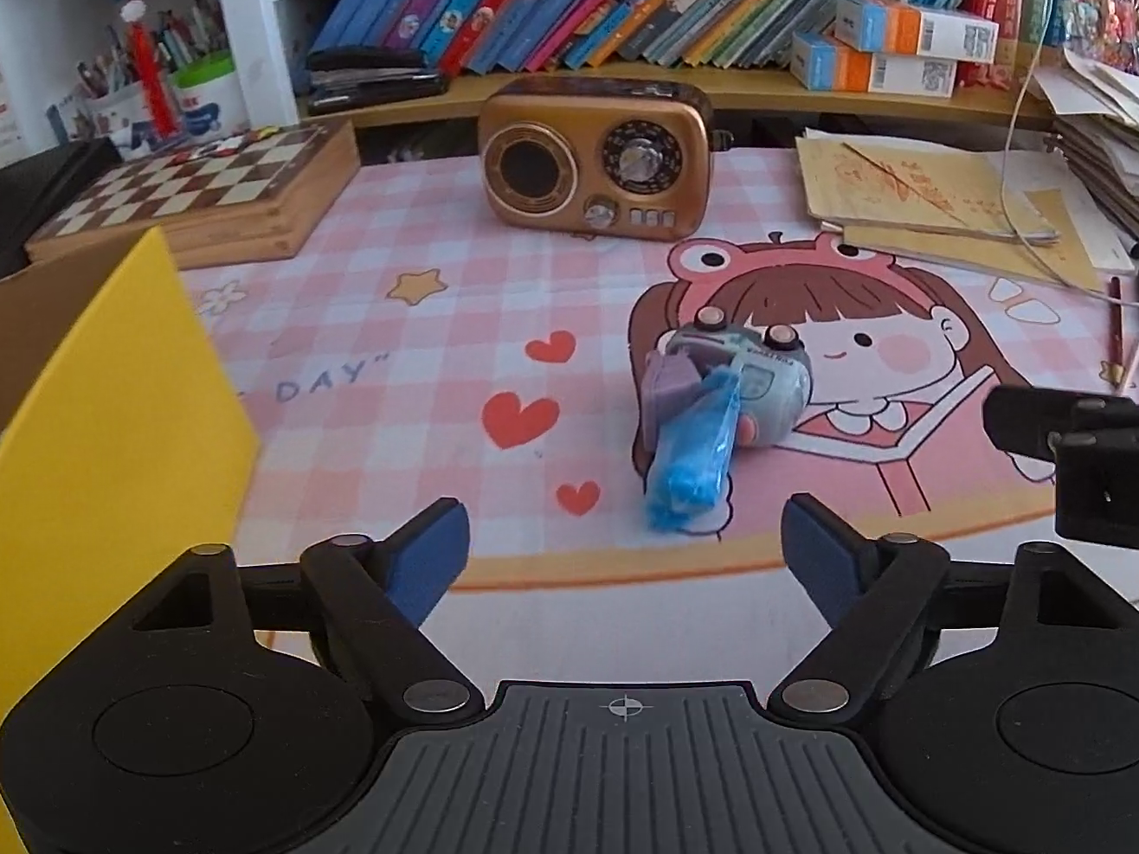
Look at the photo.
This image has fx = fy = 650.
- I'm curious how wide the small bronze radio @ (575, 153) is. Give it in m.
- approximately 0.091 m
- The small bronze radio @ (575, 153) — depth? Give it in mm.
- approximately 357 mm
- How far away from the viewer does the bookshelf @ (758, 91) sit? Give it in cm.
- approximately 50.4 cm
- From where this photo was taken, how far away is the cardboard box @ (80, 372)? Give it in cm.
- approximately 14.4 cm
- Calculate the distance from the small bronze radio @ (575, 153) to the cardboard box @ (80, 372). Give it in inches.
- approximately 11.0 in
